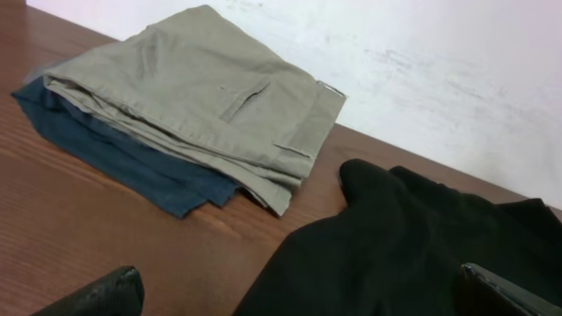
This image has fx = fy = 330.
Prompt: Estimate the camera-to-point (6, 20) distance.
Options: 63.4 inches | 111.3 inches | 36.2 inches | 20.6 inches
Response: 20.6 inches

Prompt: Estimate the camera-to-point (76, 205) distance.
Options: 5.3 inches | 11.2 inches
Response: 11.2 inches

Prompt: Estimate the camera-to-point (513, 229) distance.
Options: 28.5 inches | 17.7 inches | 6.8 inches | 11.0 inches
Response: 17.7 inches

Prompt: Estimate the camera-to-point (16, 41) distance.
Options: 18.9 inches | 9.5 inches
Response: 18.9 inches

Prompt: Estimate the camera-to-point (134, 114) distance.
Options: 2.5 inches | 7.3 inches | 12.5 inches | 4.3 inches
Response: 12.5 inches

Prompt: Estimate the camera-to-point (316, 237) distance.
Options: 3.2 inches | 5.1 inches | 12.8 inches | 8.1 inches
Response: 12.8 inches

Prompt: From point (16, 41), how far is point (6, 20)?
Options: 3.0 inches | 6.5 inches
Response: 3.0 inches

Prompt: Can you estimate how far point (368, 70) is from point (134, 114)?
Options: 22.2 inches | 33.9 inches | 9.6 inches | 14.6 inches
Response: 14.6 inches

